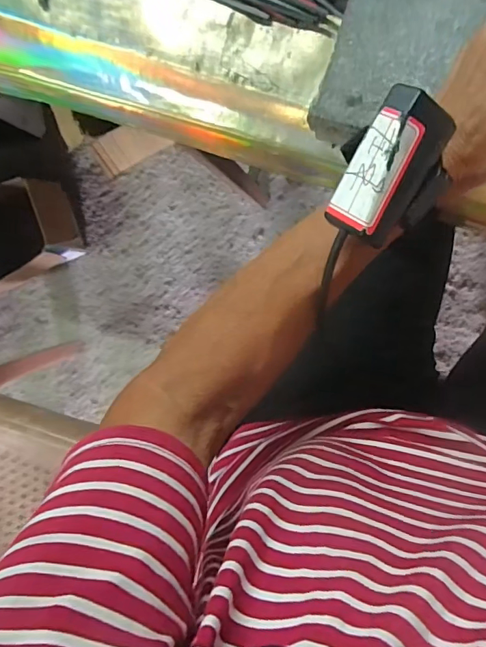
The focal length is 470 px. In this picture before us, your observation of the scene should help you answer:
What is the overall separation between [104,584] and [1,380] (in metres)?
0.67

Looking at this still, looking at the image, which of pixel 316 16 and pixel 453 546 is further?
pixel 316 16

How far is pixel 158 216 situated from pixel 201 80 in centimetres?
59.0

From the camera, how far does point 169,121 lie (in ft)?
1.37

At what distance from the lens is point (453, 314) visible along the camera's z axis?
86.6 cm

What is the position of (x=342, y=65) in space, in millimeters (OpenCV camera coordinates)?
(70, -177, 312)

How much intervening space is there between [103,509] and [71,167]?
3.184 feet

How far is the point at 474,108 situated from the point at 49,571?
278 mm

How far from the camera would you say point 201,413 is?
0.25m

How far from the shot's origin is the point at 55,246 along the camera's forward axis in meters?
0.89

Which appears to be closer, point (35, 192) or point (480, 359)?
point (480, 359)

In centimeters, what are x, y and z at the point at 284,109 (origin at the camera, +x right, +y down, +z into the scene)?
(3.6, -17.8, 38.4)

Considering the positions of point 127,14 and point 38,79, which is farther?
point 38,79

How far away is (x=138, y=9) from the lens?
0.40 metres

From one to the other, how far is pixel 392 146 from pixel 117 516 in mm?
198

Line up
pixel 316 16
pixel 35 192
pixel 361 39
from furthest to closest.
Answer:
1. pixel 35 192
2. pixel 316 16
3. pixel 361 39

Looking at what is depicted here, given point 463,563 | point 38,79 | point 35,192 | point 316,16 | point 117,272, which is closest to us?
point 463,563

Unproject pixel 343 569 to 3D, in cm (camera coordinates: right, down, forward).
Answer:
(4.7, 11.2, 21.3)

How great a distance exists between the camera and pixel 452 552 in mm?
222

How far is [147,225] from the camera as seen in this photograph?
974 mm

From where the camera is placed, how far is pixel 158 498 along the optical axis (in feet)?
0.70

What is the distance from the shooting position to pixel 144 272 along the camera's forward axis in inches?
39.32

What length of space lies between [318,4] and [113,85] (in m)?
0.19
